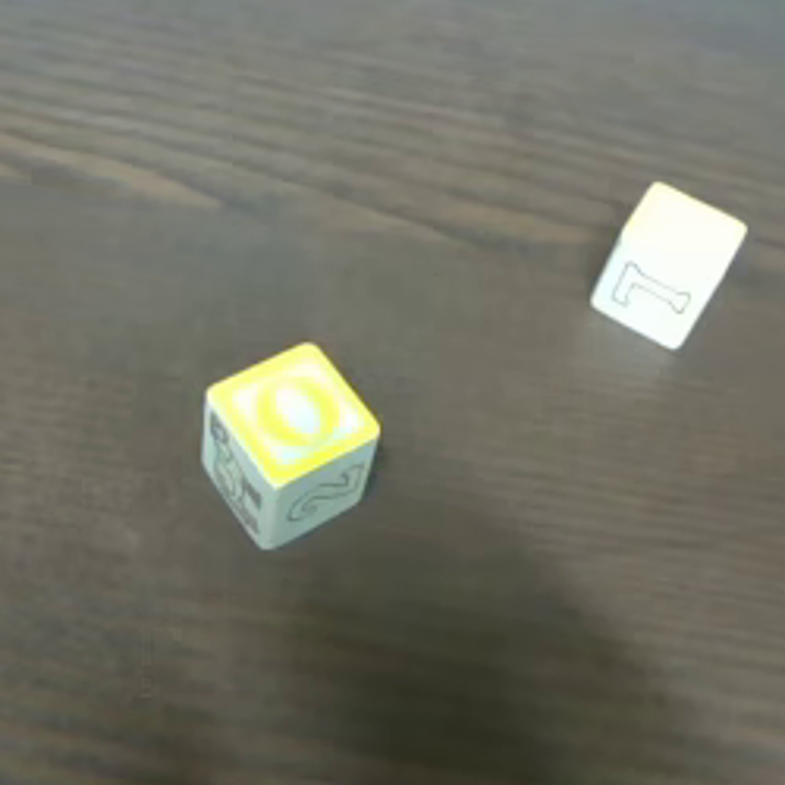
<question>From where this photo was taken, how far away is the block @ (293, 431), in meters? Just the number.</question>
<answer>0.226</answer>
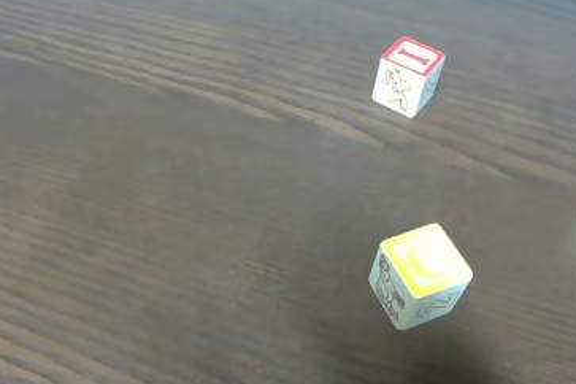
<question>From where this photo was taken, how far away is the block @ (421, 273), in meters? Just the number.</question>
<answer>0.210</answer>
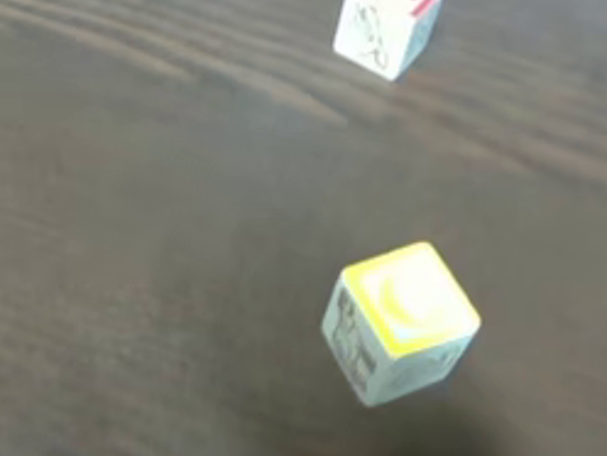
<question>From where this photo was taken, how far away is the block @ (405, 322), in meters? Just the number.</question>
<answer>0.212</answer>
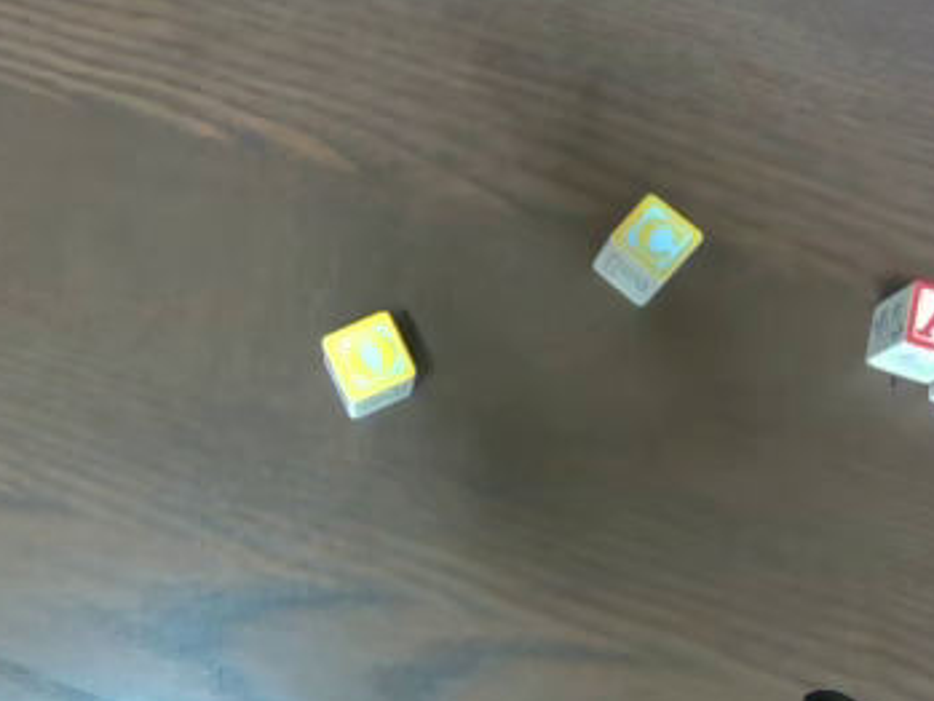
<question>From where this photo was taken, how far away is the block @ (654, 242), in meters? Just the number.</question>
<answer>0.362</answer>
